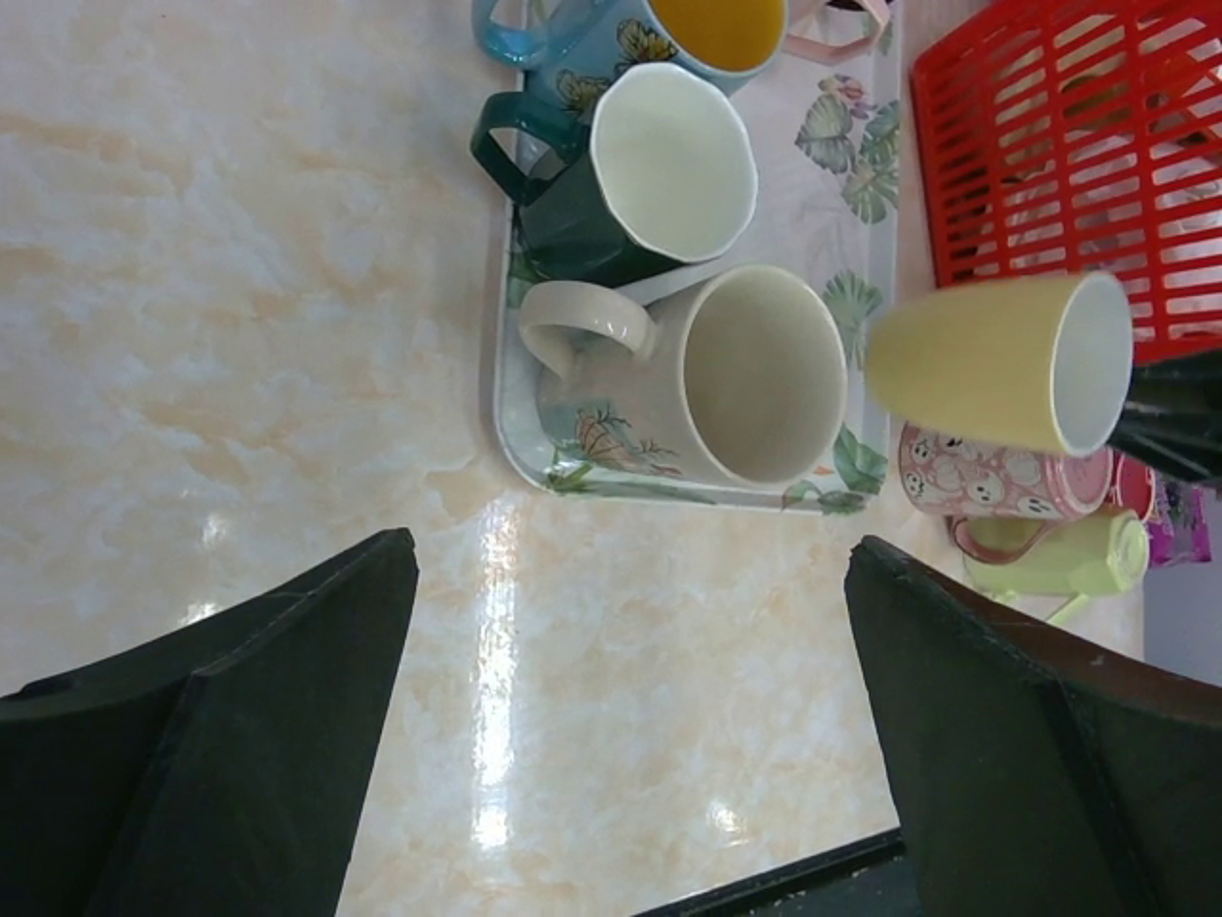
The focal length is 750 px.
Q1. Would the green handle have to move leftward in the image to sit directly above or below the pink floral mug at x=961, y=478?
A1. no

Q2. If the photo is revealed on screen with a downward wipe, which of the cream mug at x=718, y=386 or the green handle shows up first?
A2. the green handle

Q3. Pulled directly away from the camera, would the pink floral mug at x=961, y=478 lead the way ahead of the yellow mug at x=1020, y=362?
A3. yes

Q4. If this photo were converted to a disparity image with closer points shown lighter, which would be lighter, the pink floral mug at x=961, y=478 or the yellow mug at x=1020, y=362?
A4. the yellow mug

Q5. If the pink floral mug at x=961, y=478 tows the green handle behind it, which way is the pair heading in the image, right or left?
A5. right

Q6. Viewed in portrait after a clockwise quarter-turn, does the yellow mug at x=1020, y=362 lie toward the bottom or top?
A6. bottom

